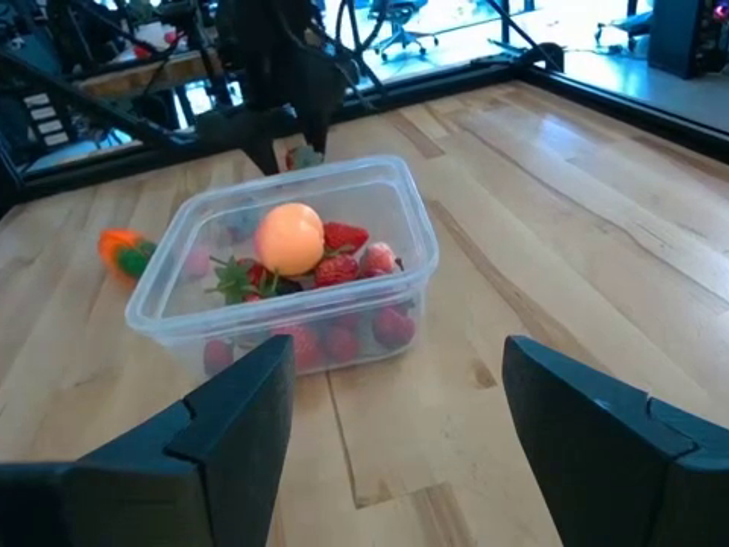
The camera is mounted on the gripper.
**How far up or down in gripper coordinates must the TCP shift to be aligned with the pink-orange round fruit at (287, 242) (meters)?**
down 0.032

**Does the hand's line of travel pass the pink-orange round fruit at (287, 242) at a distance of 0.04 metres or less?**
no

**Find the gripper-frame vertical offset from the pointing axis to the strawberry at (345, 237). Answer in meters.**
down 0.035

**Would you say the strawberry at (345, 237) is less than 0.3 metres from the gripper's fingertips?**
yes

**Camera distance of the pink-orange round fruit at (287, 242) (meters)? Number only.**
0.298

